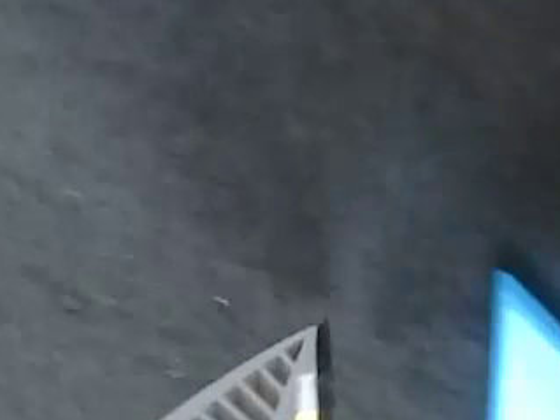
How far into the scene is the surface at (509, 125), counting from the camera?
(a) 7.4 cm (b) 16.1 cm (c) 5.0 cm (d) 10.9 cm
d
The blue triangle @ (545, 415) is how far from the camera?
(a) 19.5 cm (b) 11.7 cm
b
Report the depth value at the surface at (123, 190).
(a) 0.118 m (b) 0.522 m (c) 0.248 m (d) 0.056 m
a
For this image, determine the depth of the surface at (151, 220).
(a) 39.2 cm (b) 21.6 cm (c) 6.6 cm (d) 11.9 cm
d
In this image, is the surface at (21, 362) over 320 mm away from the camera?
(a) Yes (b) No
b
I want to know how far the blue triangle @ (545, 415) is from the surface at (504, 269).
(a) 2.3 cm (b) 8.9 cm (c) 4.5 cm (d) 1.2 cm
a
